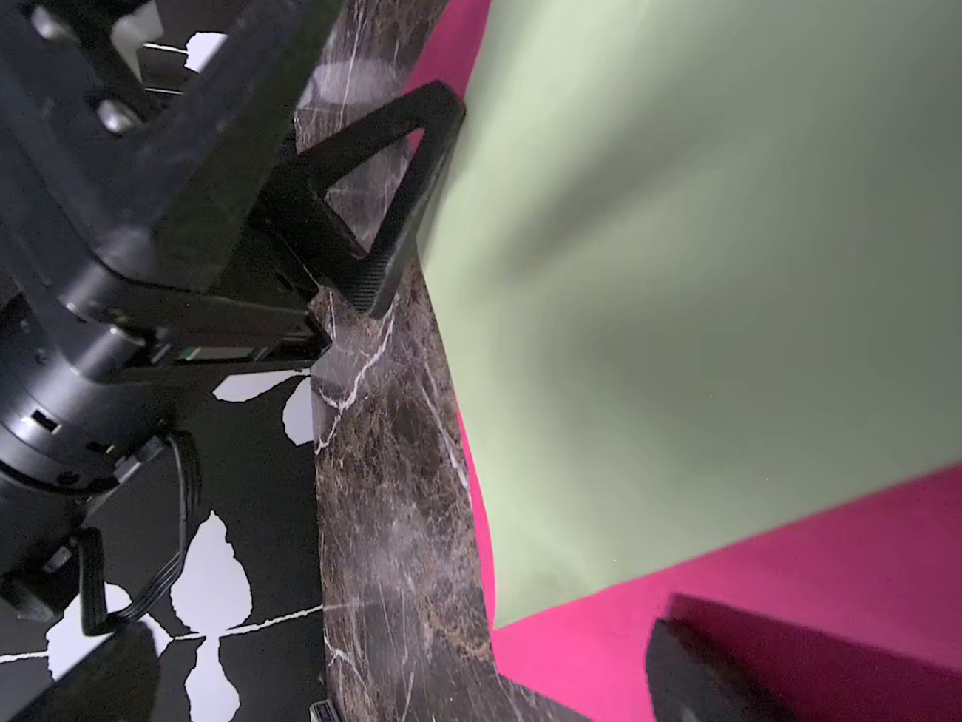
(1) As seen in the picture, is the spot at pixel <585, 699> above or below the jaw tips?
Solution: Below.
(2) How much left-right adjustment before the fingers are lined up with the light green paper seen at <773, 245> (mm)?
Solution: 55 mm to the right.
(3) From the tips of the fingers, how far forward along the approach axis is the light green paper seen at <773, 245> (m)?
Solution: Roughly 0.012 m.
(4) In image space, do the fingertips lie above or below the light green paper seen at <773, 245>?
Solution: Below.
